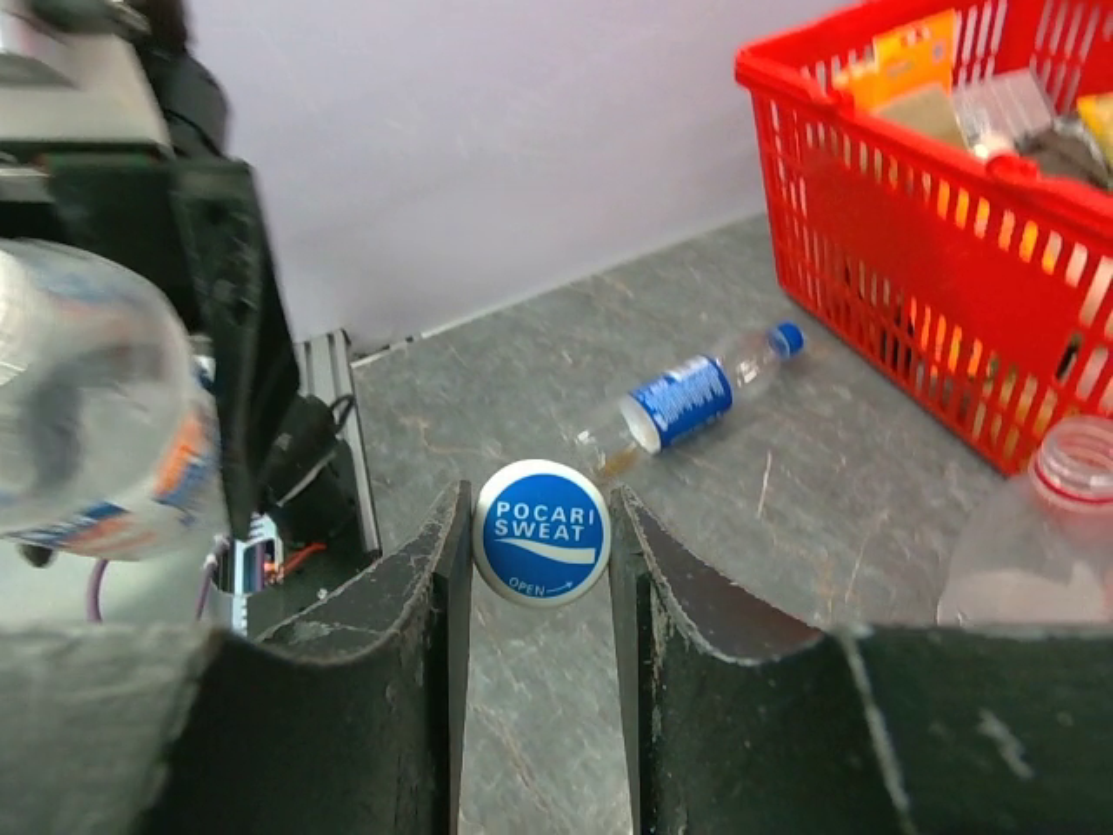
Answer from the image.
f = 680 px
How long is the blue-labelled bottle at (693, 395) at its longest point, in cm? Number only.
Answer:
22.8
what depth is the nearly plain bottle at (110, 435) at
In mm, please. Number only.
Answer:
153
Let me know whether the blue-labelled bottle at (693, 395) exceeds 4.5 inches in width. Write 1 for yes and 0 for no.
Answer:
0
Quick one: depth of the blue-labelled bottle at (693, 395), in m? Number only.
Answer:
0.559
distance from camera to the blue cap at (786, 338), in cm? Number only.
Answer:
60.4
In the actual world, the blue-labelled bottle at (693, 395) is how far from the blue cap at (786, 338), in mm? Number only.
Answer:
116
